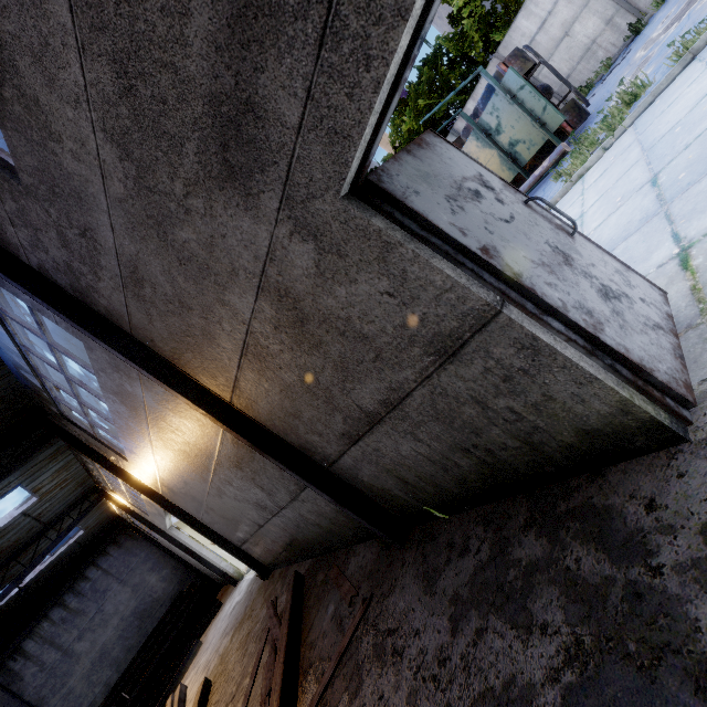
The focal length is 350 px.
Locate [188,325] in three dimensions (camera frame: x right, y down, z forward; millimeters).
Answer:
(-1538, -262, 3293)

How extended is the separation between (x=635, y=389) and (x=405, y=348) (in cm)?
125

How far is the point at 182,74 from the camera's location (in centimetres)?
175

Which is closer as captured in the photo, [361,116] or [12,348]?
[361,116]

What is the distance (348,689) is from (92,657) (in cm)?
2440

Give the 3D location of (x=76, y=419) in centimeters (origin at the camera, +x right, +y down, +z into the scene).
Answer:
(-713, 169, 911)

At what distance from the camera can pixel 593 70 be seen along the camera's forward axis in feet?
42.0

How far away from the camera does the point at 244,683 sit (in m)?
6.05

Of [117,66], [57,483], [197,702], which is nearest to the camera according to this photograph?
[117,66]

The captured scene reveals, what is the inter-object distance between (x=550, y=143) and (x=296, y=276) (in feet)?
37.3

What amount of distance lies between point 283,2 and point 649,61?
10779 mm

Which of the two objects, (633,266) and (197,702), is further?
(197,702)

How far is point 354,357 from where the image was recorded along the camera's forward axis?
8.39ft

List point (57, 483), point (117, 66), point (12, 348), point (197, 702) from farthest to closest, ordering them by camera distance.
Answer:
1. point (57, 483)
2. point (197, 702)
3. point (12, 348)
4. point (117, 66)

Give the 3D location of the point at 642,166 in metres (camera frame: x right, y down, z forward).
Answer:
(3.87, -2.51, 4.73)

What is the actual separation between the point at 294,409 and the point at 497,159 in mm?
11814

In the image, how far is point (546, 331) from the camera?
1.87m

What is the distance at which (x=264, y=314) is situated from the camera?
269 centimetres

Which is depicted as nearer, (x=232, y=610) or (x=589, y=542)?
(x=589, y=542)

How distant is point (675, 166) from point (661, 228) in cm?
116

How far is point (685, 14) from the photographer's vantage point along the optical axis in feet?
24.7

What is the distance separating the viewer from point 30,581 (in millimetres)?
17484

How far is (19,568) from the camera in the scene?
50.7ft
